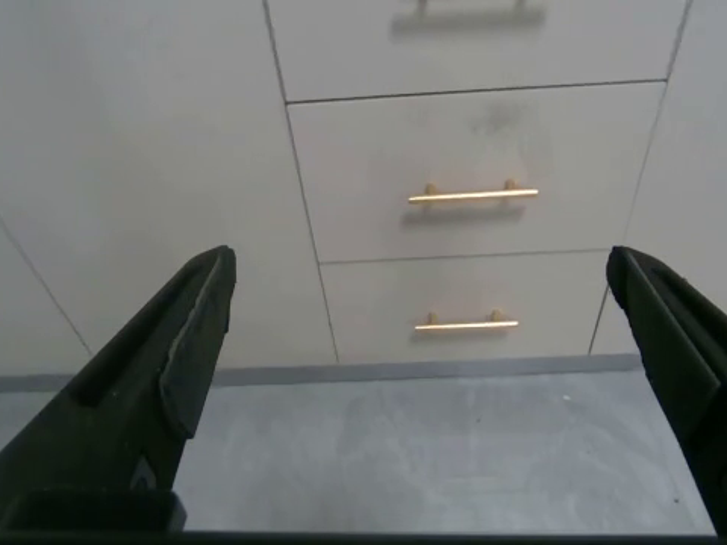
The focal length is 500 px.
(1) Guess how far the gold handle at pixel [514, 191] is from the lens. Tell me briefly.
Solution: Approximately 61.7 cm.
(2) Measure longest side of the drawer at pixel [553, 138]. Tell me briefly.
Solution: That's around 41.7 cm.
(3) what depth is the drawer at pixel [553, 138] at
Tell me briefly.
Solution: Looks like 58.1 cm.
